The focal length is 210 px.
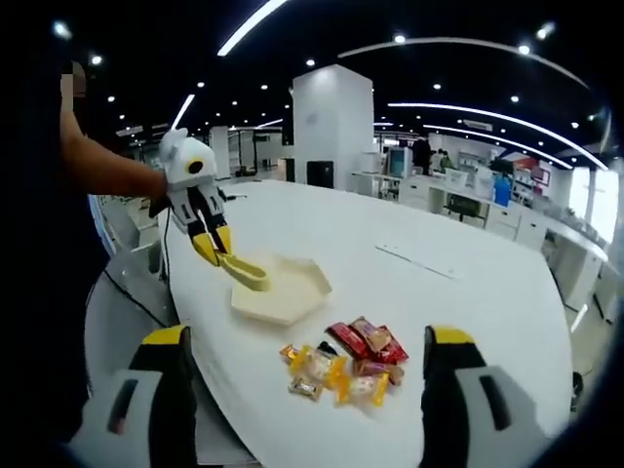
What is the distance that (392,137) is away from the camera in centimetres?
563.8

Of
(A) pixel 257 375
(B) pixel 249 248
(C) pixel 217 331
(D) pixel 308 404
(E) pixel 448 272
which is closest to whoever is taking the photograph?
(D) pixel 308 404

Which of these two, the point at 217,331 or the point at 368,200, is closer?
the point at 217,331

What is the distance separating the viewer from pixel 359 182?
128.33 inches

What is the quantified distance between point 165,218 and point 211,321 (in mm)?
926

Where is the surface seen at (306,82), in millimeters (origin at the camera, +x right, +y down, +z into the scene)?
(-19, -2695, 2771)

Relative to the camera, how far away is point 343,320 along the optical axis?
0.36m

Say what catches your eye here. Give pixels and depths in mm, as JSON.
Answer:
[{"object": "tray", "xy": [281, 288], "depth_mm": 446}, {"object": "table", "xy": [419, 244], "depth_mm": 646}]

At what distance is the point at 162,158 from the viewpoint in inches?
8.58

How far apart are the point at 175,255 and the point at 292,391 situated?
1.869 feet

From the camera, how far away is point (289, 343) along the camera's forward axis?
314 millimetres

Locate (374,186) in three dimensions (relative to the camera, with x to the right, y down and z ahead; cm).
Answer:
(128.2, -100.7, 369.4)

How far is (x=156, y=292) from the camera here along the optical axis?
14.66 inches

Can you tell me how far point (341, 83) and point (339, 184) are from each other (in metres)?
1.68

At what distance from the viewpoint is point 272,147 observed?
5.66m

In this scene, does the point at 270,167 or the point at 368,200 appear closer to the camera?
the point at 368,200

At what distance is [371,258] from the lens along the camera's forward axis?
569 millimetres

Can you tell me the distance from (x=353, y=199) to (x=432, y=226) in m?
0.55
